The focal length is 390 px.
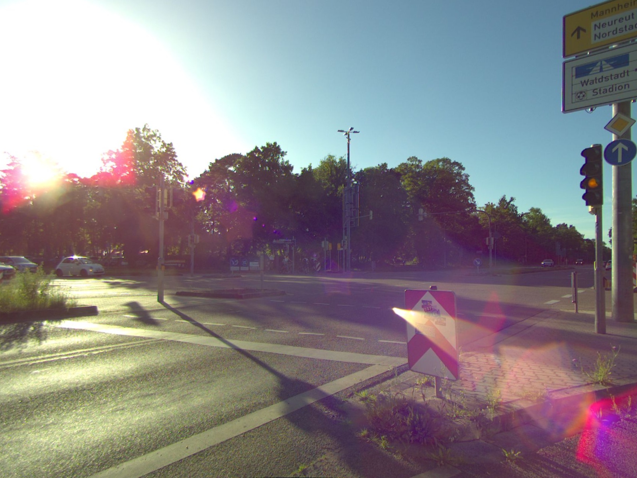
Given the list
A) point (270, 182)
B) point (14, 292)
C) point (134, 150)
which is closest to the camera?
point (14, 292)

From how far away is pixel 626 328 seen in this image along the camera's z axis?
7.74m

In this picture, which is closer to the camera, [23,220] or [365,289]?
[365,289]

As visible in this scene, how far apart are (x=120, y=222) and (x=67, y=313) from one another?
141 feet

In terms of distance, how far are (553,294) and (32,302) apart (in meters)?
16.0

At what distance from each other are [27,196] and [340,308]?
79.8 meters

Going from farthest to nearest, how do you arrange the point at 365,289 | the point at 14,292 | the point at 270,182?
the point at 270,182, the point at 365,289, the point at 14,292

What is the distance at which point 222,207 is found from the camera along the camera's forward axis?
52719 mm

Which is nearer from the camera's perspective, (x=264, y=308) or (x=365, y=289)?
(x=264, y=308)

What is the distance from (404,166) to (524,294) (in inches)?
2716

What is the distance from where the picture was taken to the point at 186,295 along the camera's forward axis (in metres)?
11.7

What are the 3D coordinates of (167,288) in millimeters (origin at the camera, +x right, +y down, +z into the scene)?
(-5709, 1792, 14488)

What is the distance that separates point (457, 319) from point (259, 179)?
58158 millimetres

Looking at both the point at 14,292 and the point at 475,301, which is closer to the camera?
the point at 14,292

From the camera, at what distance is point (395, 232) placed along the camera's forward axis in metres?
68.3

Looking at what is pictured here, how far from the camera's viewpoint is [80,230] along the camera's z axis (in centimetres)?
7208

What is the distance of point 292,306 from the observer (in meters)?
9.74

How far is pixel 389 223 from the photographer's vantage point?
64036mm

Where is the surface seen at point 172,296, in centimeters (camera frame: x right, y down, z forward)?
(-432, 164, 1134)

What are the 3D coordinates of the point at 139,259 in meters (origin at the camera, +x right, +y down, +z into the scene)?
(-28.55, 3.10, 60.78)

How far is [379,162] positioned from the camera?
6783cm

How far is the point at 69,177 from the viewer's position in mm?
69097

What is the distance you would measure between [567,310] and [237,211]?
46.0 meters
